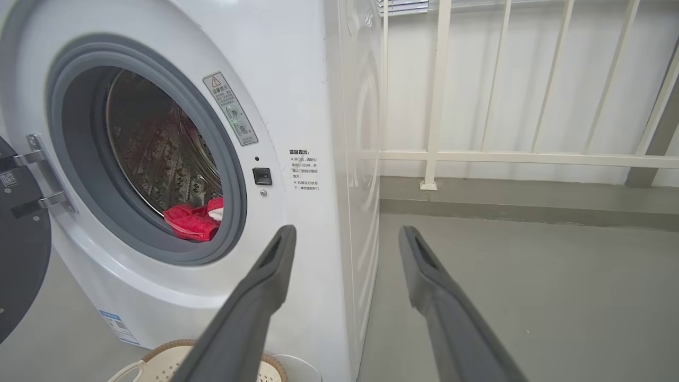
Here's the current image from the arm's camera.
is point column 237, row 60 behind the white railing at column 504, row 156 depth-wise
no
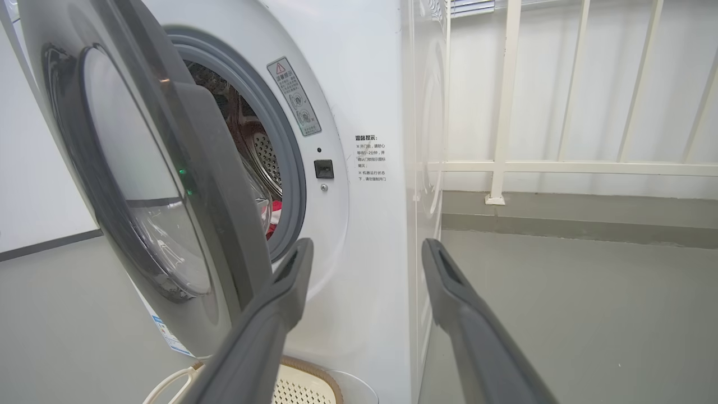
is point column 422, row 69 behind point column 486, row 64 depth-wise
no
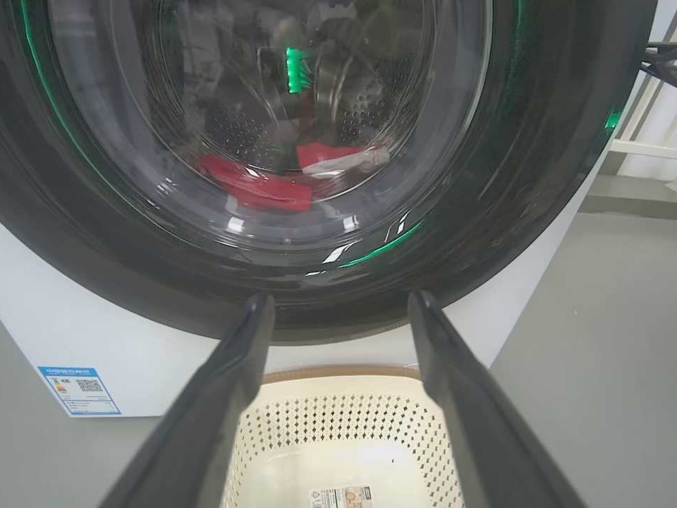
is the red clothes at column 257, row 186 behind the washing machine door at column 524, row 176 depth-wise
yes
